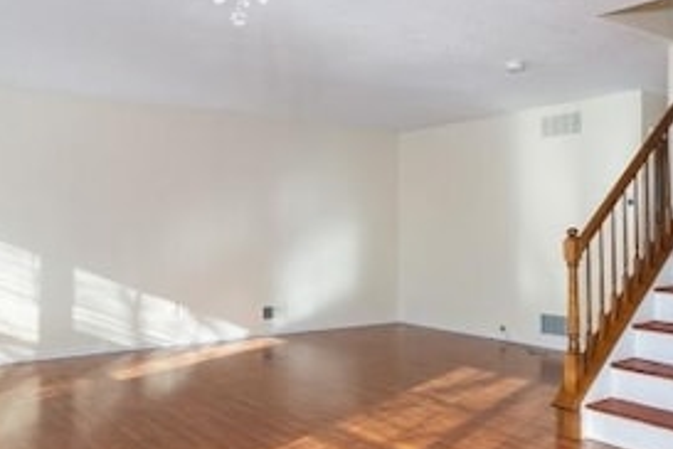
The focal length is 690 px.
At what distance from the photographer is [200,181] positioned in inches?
288

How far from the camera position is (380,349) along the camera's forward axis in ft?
22.2

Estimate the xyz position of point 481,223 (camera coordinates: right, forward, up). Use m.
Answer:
(1.63, 7.42, 0.01)

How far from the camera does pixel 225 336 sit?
741 cm

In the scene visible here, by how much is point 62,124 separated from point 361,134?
10.6 feet

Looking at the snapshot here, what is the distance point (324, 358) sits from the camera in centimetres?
633

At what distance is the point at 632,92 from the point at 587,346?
2.89 m

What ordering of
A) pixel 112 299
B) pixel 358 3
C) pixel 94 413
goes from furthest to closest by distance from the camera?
1. pixel 112 299
2. pixel 94 413
3. pixel 358 3

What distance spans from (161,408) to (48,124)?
3.12 metres

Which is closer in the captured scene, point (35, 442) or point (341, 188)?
point (35, 442)

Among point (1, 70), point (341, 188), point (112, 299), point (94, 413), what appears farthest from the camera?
point (341, 188)

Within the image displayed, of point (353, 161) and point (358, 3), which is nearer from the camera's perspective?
point (358, 3)

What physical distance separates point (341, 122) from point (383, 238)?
1535mm

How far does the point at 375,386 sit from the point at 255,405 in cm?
97

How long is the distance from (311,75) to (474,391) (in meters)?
2.75

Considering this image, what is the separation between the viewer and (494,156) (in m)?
7.29

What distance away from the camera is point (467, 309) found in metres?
7.59

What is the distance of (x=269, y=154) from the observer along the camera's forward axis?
769cm

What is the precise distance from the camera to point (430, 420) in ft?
13.9

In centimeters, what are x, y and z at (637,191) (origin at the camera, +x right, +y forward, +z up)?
(210, 456, 23)

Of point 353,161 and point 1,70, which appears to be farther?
point 353,161

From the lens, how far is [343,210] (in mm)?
8177

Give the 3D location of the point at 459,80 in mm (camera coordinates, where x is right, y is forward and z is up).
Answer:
(1038, 5601, 1185)
